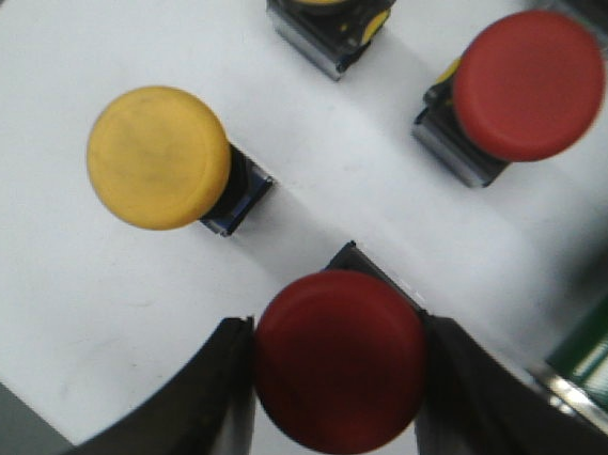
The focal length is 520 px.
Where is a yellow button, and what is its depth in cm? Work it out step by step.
Position in the image: (158, 154)
Edge pixels: (87, 158), (230, 158)
Apparent span = 230 - 87 = 143 px
True span ~ 3.8 cm
Distance from the camera = focal length * true span / apparent span = 520 * 3.8 / 143 = 13.8 cm
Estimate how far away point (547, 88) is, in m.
0.135
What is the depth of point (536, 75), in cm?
13.5
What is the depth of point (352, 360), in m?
0.110
